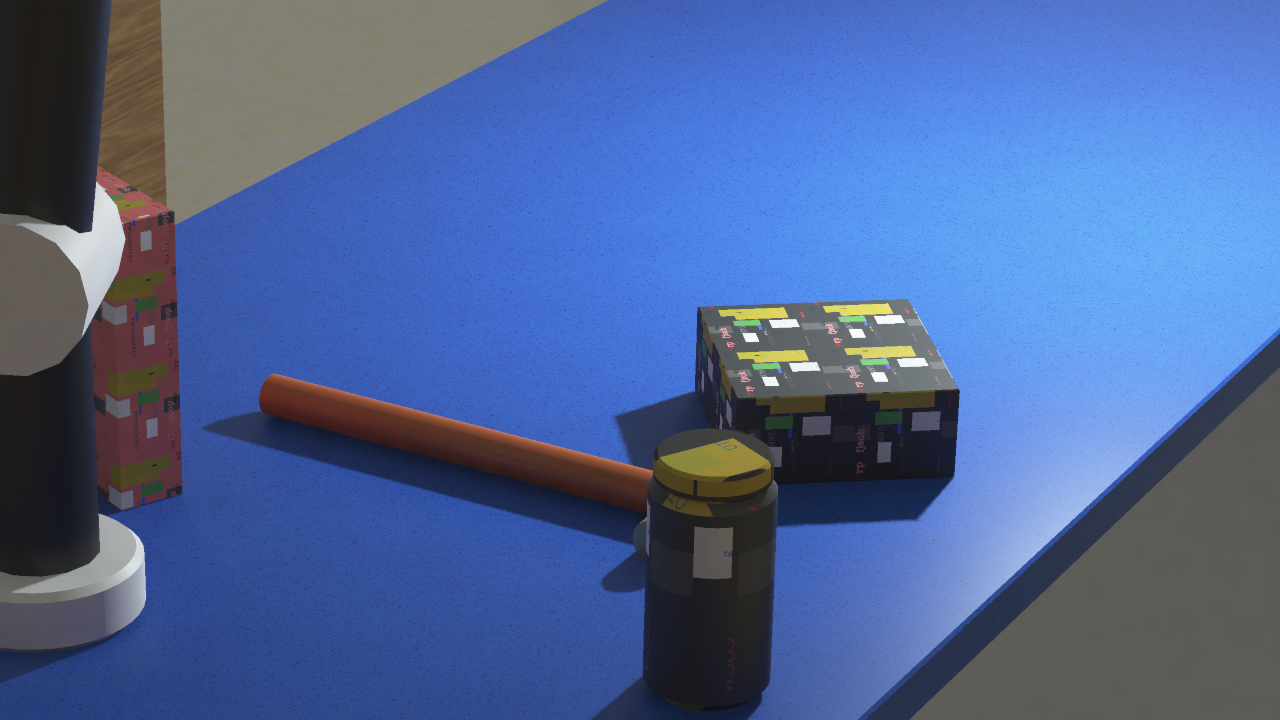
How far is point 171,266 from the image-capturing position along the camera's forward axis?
2058mm

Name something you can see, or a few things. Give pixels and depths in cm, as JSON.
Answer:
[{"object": "hammer", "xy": [461, 444], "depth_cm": 214.3}, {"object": "box", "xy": [830, 388], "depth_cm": 213.6}]

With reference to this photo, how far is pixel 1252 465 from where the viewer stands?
11.124ft

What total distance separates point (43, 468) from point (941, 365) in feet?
1.802

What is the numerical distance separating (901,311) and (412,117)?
1.901 feet

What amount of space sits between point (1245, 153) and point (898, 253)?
33.5cm

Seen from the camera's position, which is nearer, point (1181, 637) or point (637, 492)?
point (637, 492)

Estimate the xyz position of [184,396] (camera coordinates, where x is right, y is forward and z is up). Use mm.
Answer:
(-276, 2241, -22)

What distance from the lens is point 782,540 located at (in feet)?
6.827

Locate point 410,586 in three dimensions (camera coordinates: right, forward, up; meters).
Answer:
(-0.125, 2.019, -0.123)

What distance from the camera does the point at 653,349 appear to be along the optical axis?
2323 millimetres

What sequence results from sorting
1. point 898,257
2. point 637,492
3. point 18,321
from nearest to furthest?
point 18,321 → point 637,492 → point 898,257

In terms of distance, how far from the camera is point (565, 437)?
220.0 centimetres

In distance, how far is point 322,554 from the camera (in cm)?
205.2

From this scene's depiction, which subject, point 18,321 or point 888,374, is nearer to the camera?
point 18,321

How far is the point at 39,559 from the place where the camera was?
1939mm

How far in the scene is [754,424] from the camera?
2128mm

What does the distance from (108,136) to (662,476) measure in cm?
254.6
